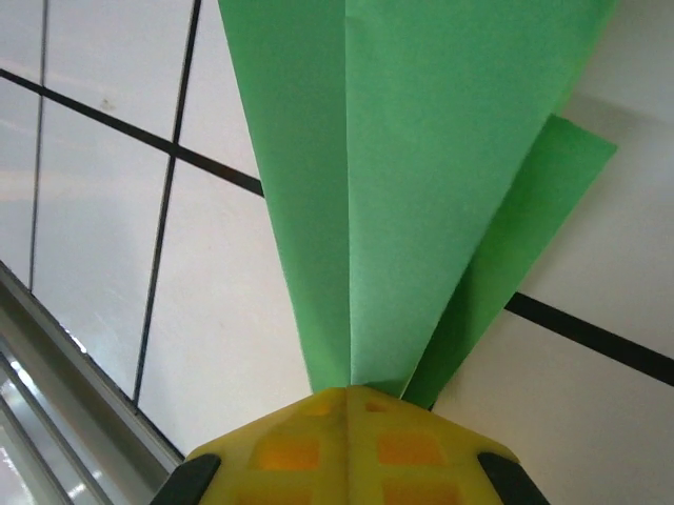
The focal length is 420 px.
Operator: Given 0.1 m, is the bright green folded paper plane at pixel (x=421, y=159) nearer the camera than that?
Robot: Yes
Operator: Which sits closer to the camera, the spot at (x=202, y=270) or the spot at (x=407, y=365), in this frame?
Robot: spot at (x=407, y=365)
Operator: please estimate depth for the spot at (x=56, y=288)
Use meters. A rough figure will do. Just the number.
Robot: 0.19
Operator: What is the Euclidean distance between the spot at (x=34, y=154) and the bright green folded paper plane at pixel (x=421, y=159) in meters? A rough figure will do. Just the number.
Robot: 0.20
Operator: What is the depth value of the spot at (x=499, y=309) in meters? A rough figure will do. Just the number.
Robot: 0.07
Operator: the camera and the spot at (x=123, y=473) less than 0.09 m apart?
Robot: No
